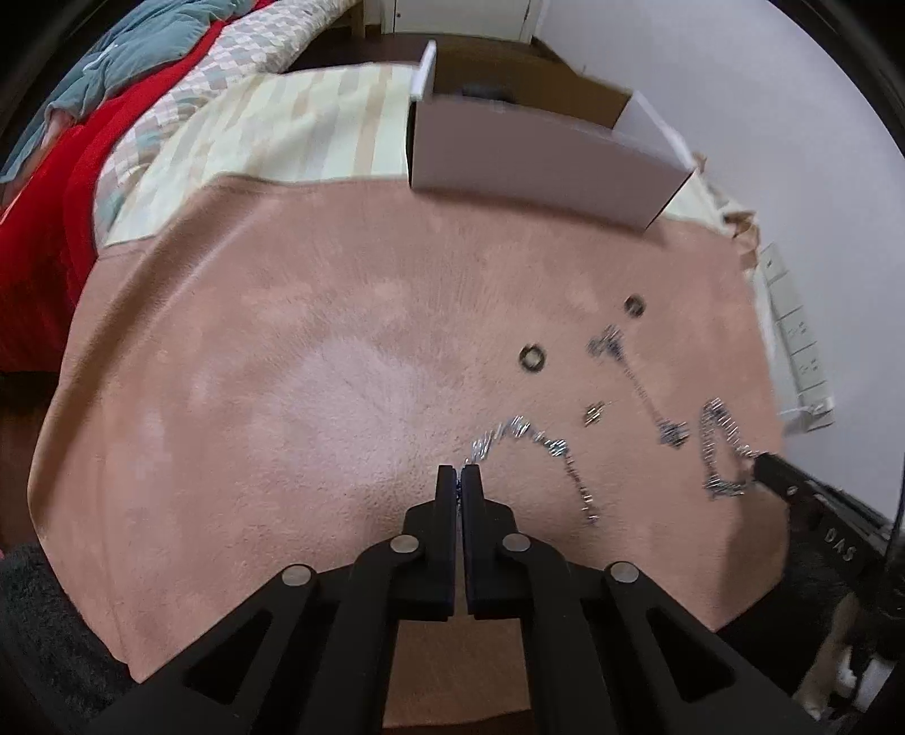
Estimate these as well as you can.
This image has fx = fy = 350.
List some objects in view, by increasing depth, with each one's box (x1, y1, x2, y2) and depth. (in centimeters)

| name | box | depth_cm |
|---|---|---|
| white cardboard box | [408, 41, 695, 230] | 15.6 |
| silver chain necklace | [465, 416, 599, 524] | 16.5 |
| silver chain necklace | [588, 325, 689, 449] | 17.5 |
| dark metal ring | [519, 344, 546, 373] | 17.7 |
| silver chain necklace | [700, 398, 759, 498] | 18.4 |
| dark metal ring | [624, 294, 646, 318] | 19.9 |

